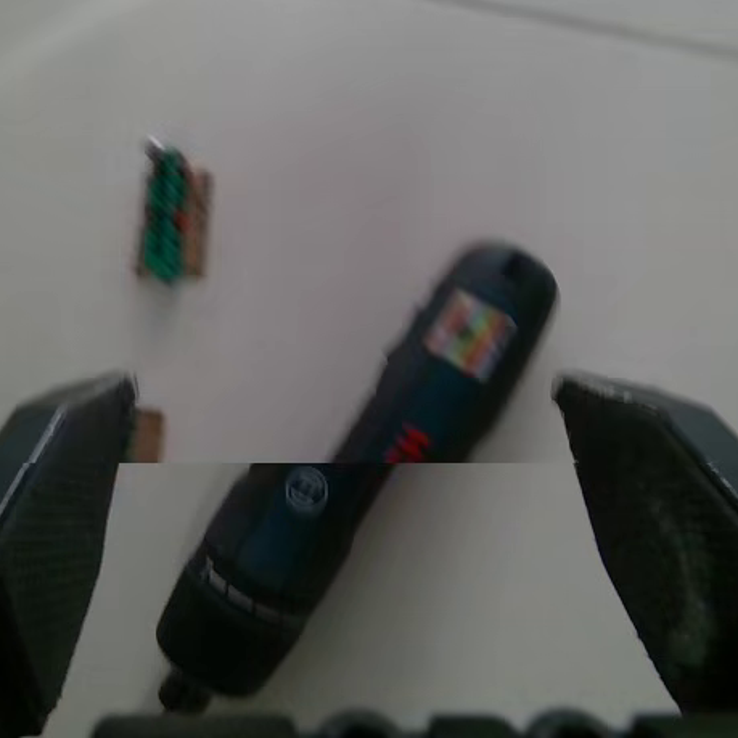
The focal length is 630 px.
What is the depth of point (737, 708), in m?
0.061
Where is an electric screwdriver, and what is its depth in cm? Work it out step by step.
Location: (272, 552)
Endpoints: (173, 669), (537, 261)
Apparent size = √((537 − 173)² + (669 − 261)²) = 547 px
Physical size ≈ 16.2 cm
Depth = focal length × physical size ÷ apparent size = 630 × 16.2 ÷ 547 = 18.7 cm
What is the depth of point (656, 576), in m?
0.075
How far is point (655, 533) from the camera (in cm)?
7.6
